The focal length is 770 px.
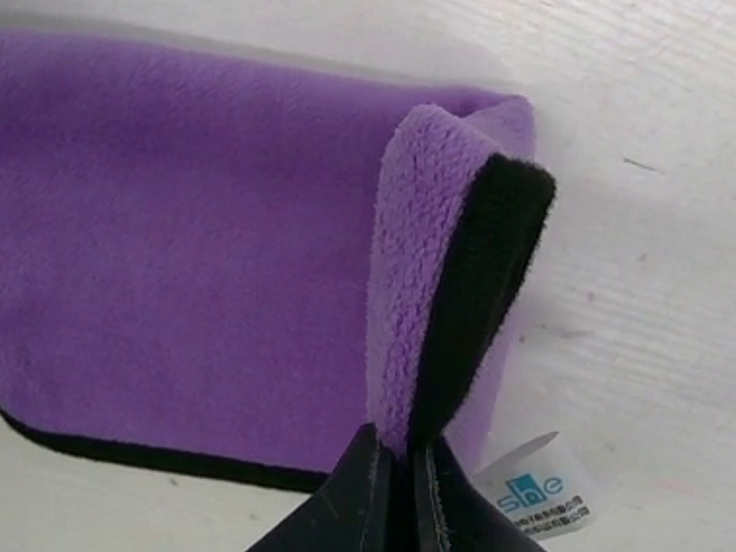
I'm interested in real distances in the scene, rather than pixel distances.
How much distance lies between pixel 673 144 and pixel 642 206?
0.020 meters

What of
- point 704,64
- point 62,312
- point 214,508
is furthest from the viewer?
point 214,508

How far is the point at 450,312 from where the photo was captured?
0.128 m

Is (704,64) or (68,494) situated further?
(68,494)

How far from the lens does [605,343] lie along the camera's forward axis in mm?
250

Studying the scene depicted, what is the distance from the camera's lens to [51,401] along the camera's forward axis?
263 mm

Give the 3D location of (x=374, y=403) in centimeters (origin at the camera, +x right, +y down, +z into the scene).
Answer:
(0.1, 2.3, 13.6)

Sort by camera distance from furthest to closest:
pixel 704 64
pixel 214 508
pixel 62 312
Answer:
pixel 214 508 → pixel 62 312 → pixel 704 64

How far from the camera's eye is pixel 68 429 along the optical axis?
0.272 m

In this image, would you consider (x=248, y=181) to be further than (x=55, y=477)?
No

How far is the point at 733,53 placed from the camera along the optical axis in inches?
8.75

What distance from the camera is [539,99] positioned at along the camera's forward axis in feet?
0.758

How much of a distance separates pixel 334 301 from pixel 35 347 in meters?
0.101

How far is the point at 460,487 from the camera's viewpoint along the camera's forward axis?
104mm

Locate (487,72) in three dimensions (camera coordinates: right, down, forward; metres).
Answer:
(0.036, -0.060, 0.230)

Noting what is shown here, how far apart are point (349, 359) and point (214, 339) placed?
1.75 inches

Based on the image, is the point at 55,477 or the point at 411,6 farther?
the point at 55,477

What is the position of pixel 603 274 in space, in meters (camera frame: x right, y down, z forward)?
(0.076, 0.000, 0.244)

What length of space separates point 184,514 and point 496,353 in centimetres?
13.3

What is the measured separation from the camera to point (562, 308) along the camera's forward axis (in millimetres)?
248

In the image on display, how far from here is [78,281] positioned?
0.249m

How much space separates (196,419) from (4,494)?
9.0 cm

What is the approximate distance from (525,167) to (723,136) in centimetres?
13.3
